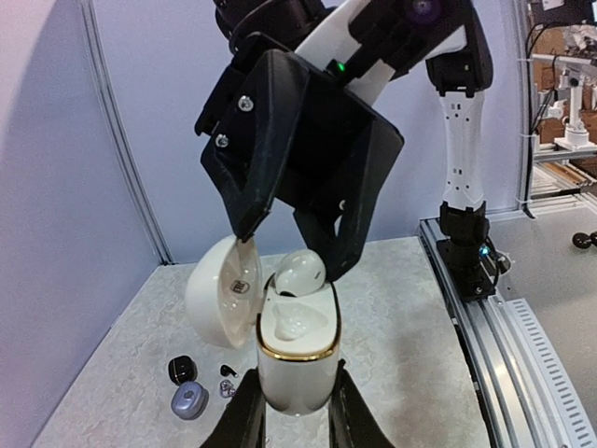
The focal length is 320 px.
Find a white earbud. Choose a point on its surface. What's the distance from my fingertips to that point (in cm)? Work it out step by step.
Where the fingertips would meet: at (296, 384), depth ≈ 9.3 cm
White earbud: at (299, 277), depth ≈ 9.4 cm
Ahead = object depth − fingertip depth = 9.4 − 9.3 = 0.1 cm
Right of the fingertips ≈ 0.1 cm
Down from the fingertips ≈ -3.5 cm
Straight-line distance = √(ahead² + right² + down²) = √(0.1² + 0.1² + (-3.5)²) = 3.5 cm
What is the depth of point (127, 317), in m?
0.644
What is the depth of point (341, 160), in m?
0.157
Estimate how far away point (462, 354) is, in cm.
39.6
